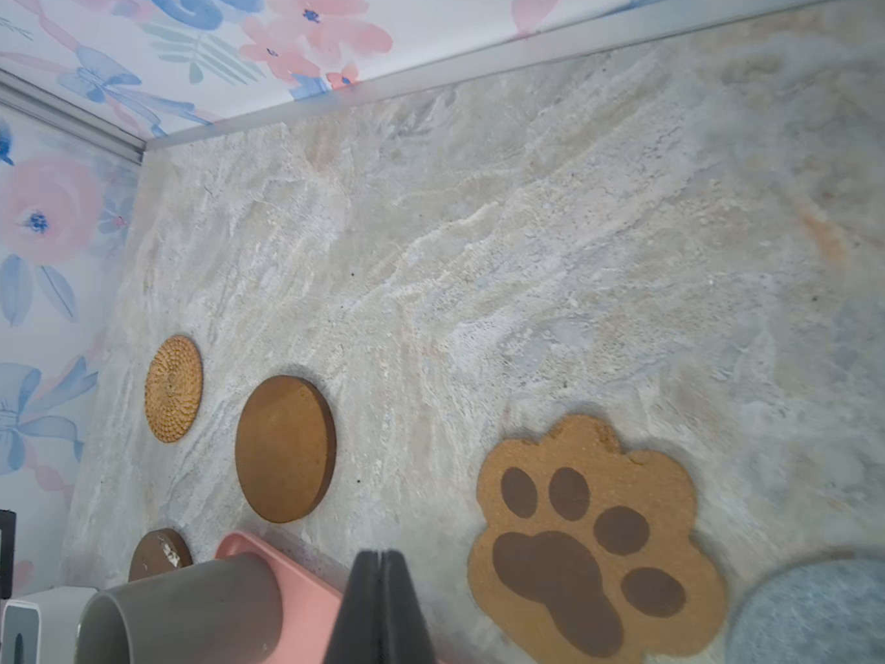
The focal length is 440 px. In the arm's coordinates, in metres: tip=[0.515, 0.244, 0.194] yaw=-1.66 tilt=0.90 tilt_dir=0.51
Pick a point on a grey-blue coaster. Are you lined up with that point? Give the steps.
Grey-blue coaster: pixel (858, 636)
Going straight down, the gripper lands at: (562, 494)
Error right in the picture ≈ 0.101 m
Error up in the picture ≈ -0.041 m
Picture right, in the arm's axes = (cos(yaw), sin(yaw)) = (cos(-1.66), sin(-1.66)) = (-0.089, -0.996)
Picture up, in the arm's axes = (-sin(yaw), cos(yaw)) = (0.996, -0.089)
Move = error right × picture right + error up × picture up = 0.101 × (-0.089, -0.996) + (-0.041) × (0.996, -0.089) = (-0.050, -0.097) m
New position = tip + move = (0.515, 0.244) + (-0.050, -0.097) = (0.465, 0.147) m
Distance to move = √((-0.050)² + (-0.097)²) = 0.109 m
Lined up (within 0.02 m)? 0.109 ≥ 0.02, so no
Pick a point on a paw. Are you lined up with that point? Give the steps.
Paw: pixel (590, 576)
Going straight down, the gripper lands at: (562, 494)
Error right in the picture ≈ 0.009 m
Error up in the picture ≈ -0.036 m
Picture right, in the arm's axes = (cos(yaw), sin(yaw)) = (cos(-1.66), sin(-1.66)) = (-0.089, -0.996)
Picture up, in the arm's axes = (-sin(yaw), cos(yaw)) = (0.996, -0.089)
Move = error right × picture right + error up × picture up = 0.009 × (-0.089, -0.996) + (-0.036) × (0.996, -0.089) = (-0.037, -0.006) m
New position = tip + move = (0.515, 0.244) + (-0.037, -0.006) = (0.478, 0.238) m
Distance to move = √((-0.037)² + (-0.006)²) = 0.037 m
Lined up (within 0.02 m)? 0.037 ≥ 0.02, so no
